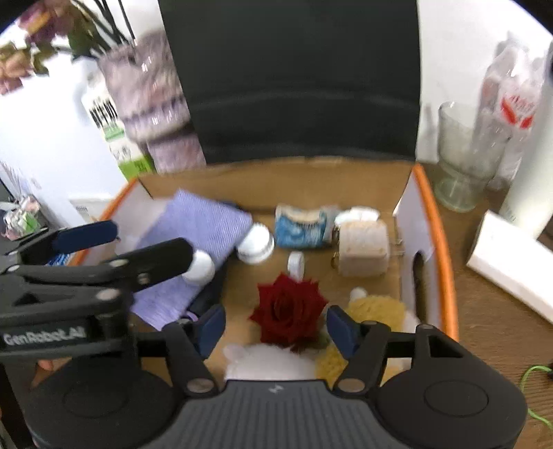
Question: Find the depth of the spot at pixel (247, 201).
Answer: 28.0 cm or so.

Question: Find the depth of the spot at pixel (162, 158).
Answer: 33.6 cm or so.

Question: Find the depth of the spot at pixel (297, 357).
Answer: 14.8 cm or so.

Question: Find the depth of the spot at pixel (486, 353).
Answer: 15.0 cm or so.

Question: Find the depth of the spot at pixel (231, 29).
Answer: 17.2 cm or so.

Question: Find the depth of the spot at pixel (90, 284).
Answer: 7.5 cm or so.

